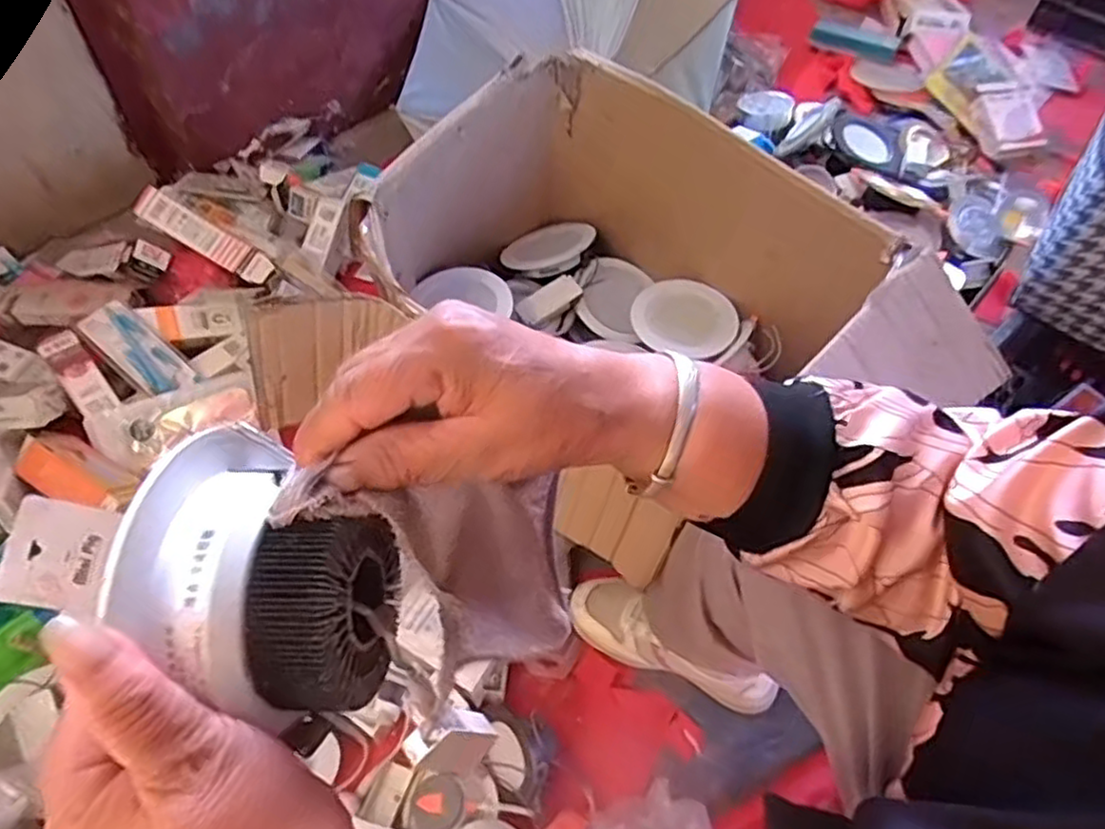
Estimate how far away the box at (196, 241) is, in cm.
101.1
